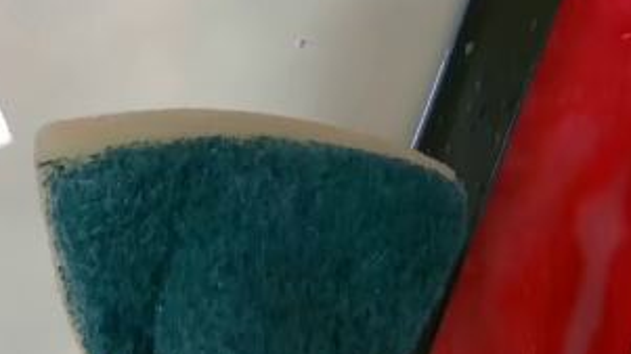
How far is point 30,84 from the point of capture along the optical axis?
174 millimetres

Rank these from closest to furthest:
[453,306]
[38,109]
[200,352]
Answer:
[200,352] < [38,109] < [453,306]

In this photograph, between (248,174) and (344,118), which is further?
(344,118)

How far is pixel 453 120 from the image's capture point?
0.626 feet

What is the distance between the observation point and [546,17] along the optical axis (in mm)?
191

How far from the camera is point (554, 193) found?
7.90 inches

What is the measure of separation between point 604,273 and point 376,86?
0.087m

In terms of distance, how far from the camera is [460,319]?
7.77 inches

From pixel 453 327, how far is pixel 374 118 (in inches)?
2.54

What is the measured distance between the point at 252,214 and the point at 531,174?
13.3cm

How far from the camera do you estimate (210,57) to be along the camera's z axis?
182mm

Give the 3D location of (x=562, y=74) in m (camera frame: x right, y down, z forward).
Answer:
(0.069, -0.028, 0.200)

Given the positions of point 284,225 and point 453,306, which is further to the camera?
point 453,306

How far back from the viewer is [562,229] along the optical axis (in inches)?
7.93

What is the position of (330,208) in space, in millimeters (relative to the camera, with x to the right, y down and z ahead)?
(2, 4, 89)

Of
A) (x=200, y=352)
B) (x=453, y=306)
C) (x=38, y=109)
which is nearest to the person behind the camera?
(x=200, y=352)

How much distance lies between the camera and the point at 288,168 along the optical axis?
0.088 meters

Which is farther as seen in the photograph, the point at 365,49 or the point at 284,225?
the point at 365,49

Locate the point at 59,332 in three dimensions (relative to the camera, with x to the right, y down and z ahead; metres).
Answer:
(-0.070, 0.042, 0.177)

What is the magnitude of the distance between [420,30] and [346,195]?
11.1 cm

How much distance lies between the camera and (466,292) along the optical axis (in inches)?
7.76

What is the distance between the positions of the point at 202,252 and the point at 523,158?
136 mm

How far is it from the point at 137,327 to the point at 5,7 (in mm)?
124
